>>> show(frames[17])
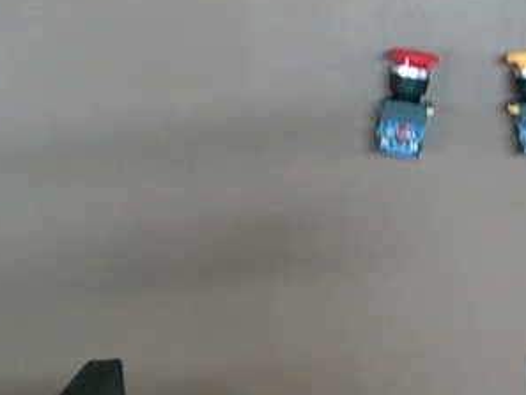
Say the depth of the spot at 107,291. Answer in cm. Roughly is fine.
58

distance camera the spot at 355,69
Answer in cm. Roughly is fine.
51

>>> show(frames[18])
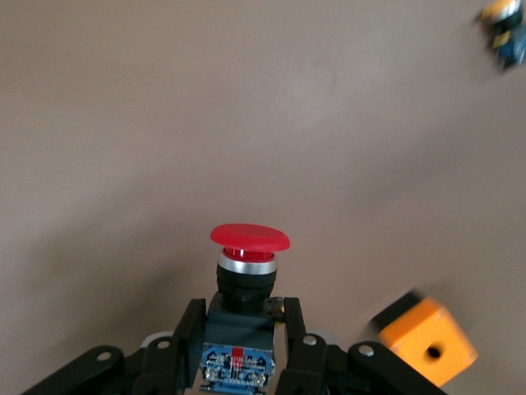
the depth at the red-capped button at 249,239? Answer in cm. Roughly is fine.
15

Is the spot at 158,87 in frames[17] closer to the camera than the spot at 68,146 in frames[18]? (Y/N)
N

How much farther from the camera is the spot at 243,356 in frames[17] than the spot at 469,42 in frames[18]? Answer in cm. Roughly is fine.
18

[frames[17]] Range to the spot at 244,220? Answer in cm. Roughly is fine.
55

